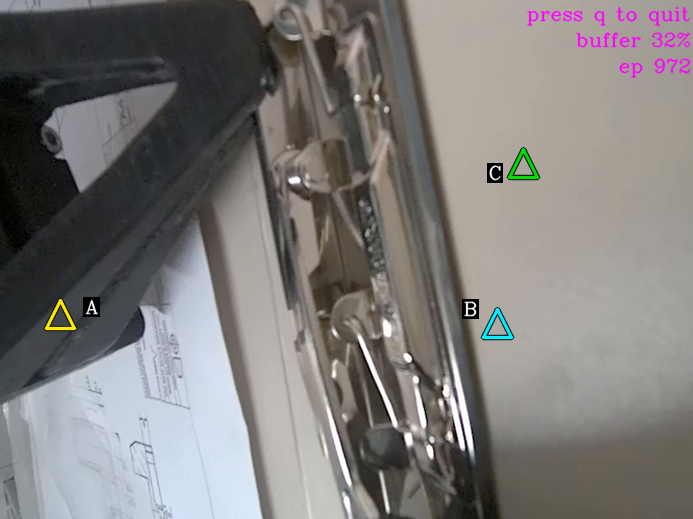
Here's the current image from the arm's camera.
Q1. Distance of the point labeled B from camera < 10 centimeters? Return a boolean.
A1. True

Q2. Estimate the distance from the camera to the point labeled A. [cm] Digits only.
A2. 11.3

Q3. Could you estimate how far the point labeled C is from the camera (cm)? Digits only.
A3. 6.8

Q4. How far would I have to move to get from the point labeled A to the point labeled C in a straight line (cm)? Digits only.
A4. 8.8

